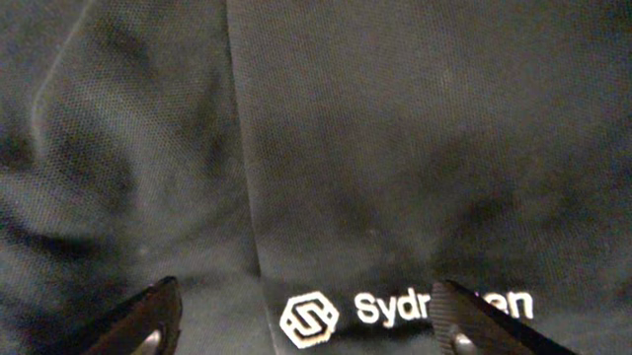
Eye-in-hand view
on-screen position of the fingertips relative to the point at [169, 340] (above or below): above
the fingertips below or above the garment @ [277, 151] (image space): below
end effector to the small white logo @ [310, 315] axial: 0.9 cm
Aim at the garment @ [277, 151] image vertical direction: up
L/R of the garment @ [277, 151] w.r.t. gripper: left
